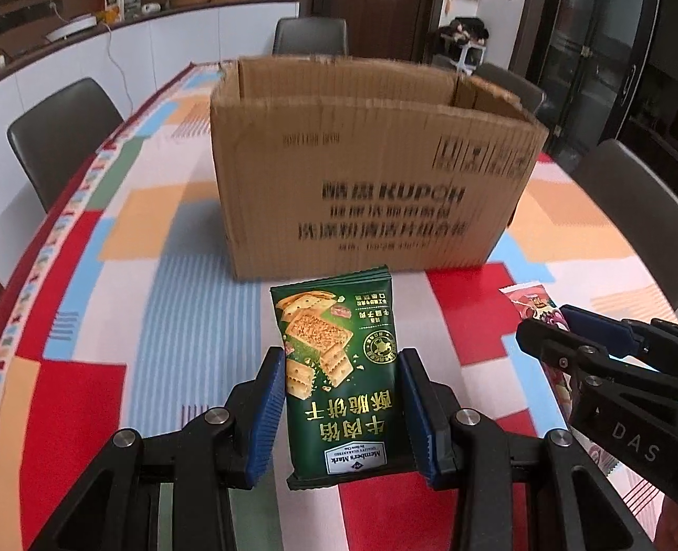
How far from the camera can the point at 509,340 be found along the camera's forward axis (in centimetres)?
23.9

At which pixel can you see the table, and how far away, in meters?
[178, 296], 0.241 meters

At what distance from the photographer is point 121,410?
0.564 ft

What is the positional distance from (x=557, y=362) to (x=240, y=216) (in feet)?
0.651

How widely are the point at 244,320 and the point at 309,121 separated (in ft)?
0.485

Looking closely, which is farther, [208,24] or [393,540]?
[208,24]

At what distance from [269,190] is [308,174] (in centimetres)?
2.6

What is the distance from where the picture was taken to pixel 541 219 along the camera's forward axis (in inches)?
14.41

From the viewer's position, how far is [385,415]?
0.106 meters

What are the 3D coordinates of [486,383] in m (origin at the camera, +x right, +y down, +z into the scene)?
(0.108, 0.079, 0.212)

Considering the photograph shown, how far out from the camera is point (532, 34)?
119.2 cm

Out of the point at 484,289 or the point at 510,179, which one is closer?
the point at 510,179

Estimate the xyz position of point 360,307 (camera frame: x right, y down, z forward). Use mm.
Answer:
(8, 13, 127)

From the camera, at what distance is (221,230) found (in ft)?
0.971

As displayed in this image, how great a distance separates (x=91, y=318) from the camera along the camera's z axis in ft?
0.704

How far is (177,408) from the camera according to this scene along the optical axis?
0.595 feet

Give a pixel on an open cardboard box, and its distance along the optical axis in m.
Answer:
[377, 170], 0.192 m

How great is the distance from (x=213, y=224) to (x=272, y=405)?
25.1cm

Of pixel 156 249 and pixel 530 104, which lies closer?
pixel 156 249

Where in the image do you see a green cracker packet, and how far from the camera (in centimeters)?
(338, 370), 11.4 centimeters
